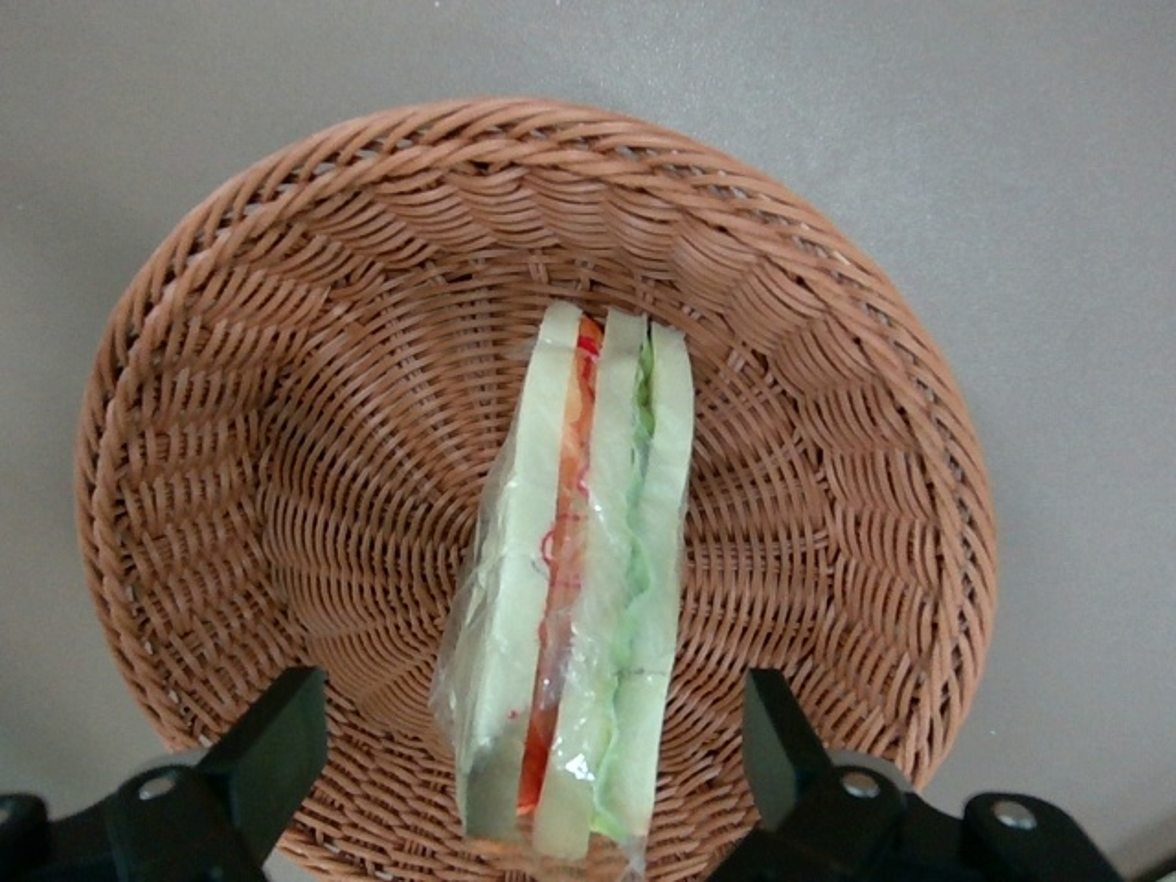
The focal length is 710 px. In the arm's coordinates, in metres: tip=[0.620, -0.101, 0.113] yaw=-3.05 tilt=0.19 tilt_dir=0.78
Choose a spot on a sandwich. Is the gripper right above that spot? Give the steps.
Sandwich: at (579, 607)
Going straight down, the gripper lands at: (540, 678)
Error right in the image ≈ 0.007 m
Error up in the image ≈ 0.009 m
Image right, in the arm's axes = (cos(yaw), sin(yaw)) = (cos(-3.05), sin(-3.05)) = (-0.996, -0.091)
Image up, in the arm's axes = (-sin(yaw), cos(yaw)) = (0.091, -0.996)
Move = error right · image right + error up · image up = 0.007 · (-0.996, -0.091) + 0.009 · (0.091, -0.996) = (-0.006, -0.010) m
New position = tip + move = (0.620, -0.101) + (-0.006, -0.010) = (0.614, -0.111) m
Distance to move = √((-0.006)² + (-0.010)²) = 0.012 m
Lined up (within 0.02 m)? 0.012 < 0.02, so yes
